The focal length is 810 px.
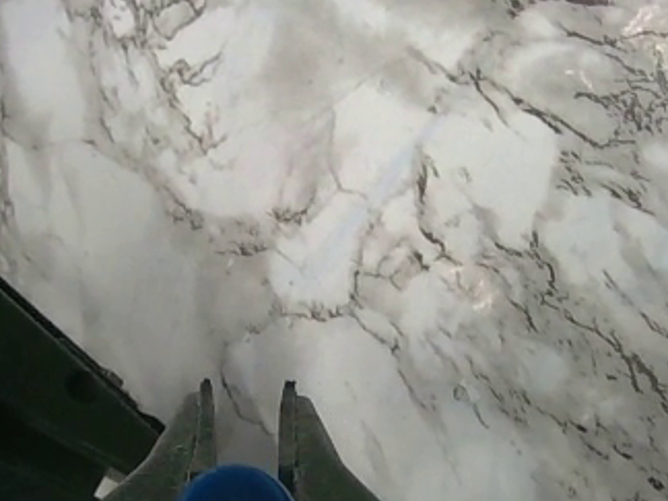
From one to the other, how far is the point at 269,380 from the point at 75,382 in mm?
70

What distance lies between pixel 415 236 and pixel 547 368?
0.173ft

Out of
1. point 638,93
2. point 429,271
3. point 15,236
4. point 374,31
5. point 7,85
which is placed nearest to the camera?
point 638,93

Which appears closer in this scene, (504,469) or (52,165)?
(504,469)

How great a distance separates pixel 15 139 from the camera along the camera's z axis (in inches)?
15.83

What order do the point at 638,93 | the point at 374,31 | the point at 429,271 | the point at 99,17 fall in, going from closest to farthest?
the point at 638,93 → the point at 429,271 → the point at 374,31 → the point at 99,17

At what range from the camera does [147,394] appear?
0.963ft

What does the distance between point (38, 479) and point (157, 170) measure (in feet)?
0.49

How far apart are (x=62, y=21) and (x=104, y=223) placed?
0.12 metres

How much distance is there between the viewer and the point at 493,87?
0.695ft

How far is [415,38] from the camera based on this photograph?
0.23 meters

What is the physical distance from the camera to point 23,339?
18.8 centimetres

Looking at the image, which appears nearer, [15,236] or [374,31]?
[374,31]

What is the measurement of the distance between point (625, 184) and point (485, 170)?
37 millimetres

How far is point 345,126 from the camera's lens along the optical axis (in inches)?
9.67

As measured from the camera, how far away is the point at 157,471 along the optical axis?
0.10 m

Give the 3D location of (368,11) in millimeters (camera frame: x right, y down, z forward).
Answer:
(10, -71, 246)

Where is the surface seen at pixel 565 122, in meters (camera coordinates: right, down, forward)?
(0.054, -0.030, 0.196)

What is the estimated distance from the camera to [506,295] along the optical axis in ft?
0.65

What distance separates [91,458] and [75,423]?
0.01m

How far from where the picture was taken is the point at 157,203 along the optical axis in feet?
1.01

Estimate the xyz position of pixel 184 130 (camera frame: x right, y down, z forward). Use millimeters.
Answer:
(-56, -44, 303)

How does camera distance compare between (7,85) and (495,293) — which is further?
(7,85)
